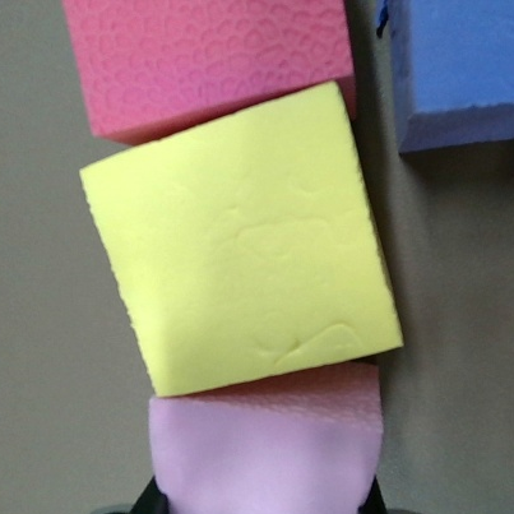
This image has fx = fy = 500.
If you start at the blue block located at (486,69) and move toward the yellow block located at (236,228) in the picture, do you go down or up?
Down.
Which direction on screen, down or up, brings the pink block located at (168,66) to the yellow block located at (236,228)?
Down.
quick one: does the pink block located at (168,66) move right or left to get to the blue block located at (486,69)?
Right.
With the blue block located at (486,69) as the reference, is the yellow block located at (236,228) to its left or right in the image?
Left.
Is the width of the yellow block located at (236,228) over 10 centimetres?
No.
